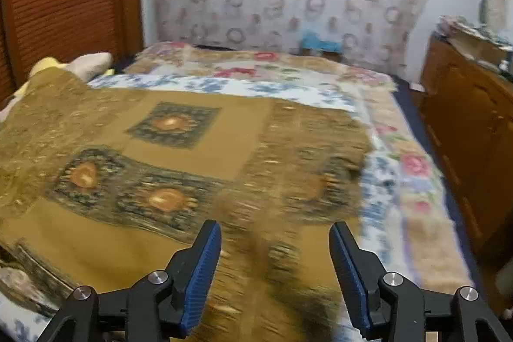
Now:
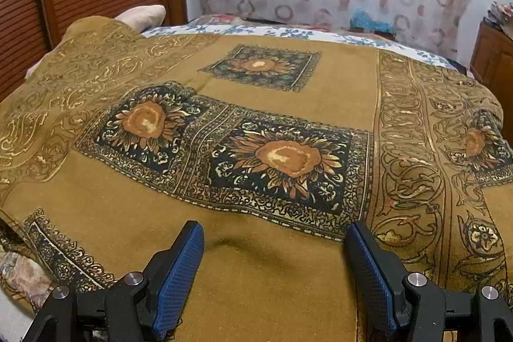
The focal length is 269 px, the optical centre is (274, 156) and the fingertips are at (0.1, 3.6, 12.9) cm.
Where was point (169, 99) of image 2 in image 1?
[101, 160]
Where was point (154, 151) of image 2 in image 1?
[89, 195]
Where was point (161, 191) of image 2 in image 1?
[91, 219]
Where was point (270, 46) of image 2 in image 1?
[184, 102]
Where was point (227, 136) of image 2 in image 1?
[132, 186]
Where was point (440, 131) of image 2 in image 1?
[290, 178]
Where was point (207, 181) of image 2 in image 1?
[115, 212]
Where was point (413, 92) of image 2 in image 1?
[285, 141]
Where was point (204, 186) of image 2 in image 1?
[113, 215]
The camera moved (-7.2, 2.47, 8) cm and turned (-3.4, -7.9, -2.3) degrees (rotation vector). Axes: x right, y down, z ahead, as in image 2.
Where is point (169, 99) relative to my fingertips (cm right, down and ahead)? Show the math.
Same point in image 1: (101, 160)
Lens distortion: significant, but it mostly cancels in the depth
Corrected for the turn = (101, 160) rotated by (3.4, 7.9, 2.3) degrees = (150, 139)
Parallax in y = 139 - 99 = 40 px
Pixels from centre = 139 - 156 = -17 px
Depth = (focal length * move down - pixels from centre * move ahead) / parallax = (269 * 2.47 - (-17) * 8) / 40 = (664.43 - (-136)) / 40 = 800.43 / 40 = 20.0 cm
Right of the camera: about -8.3 cm
Down from the camera: about -4.5 cm
Offset = (right, down, depth) - fingertips = (-8.3, -4.5, 20.0) - (0.1, 3.6, 12.9) = (-8.4, -8.1, 7.1) cm
Is that point where the fingertips would close? no
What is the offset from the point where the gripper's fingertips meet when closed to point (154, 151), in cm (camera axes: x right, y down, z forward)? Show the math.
Same point in image 1: (89, 195)
Lens distortion: too large to triangulate
Depth: about 15.7 cm
Right of the camera: about -7.5 cm
Down from the camera: about -0.3 cm
Offset = (right, down, depth) - fingertips = (-7.5, -0.3, 15.7) - (0.1, 3.6, 12.9) = (-7.6, -3.9, 2.8) cm
Is that point where the fingertips would close? no
